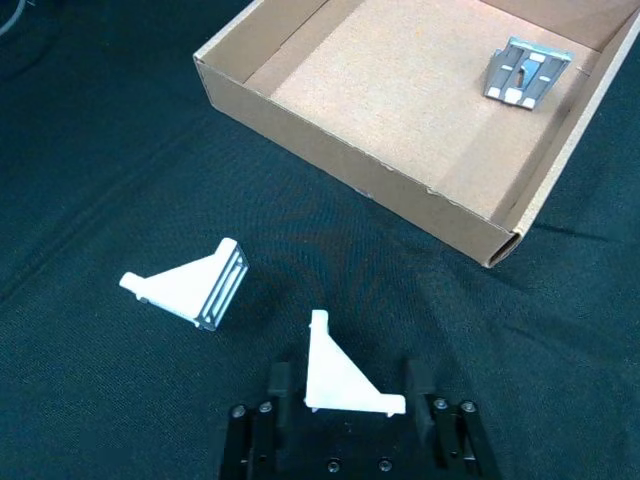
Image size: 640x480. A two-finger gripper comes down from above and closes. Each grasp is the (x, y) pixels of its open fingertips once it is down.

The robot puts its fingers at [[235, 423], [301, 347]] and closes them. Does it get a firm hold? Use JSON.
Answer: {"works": false, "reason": "finger_hits_object"}

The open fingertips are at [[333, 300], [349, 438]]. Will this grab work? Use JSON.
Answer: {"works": true}

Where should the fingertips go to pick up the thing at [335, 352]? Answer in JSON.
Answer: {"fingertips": [[294, 314], [408, 420]]}

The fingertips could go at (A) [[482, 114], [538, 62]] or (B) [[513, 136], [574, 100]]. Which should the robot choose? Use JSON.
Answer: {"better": "A", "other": "slips"}

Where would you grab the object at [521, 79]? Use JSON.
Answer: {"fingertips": [[464, 64], [566, 108]]}

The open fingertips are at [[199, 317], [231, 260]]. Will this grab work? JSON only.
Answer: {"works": false, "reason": "too_narrow"}

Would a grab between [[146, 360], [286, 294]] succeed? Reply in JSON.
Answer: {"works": false, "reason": "slips"}

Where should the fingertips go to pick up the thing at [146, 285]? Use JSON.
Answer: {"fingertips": [[134, 327], [268, 259]]}

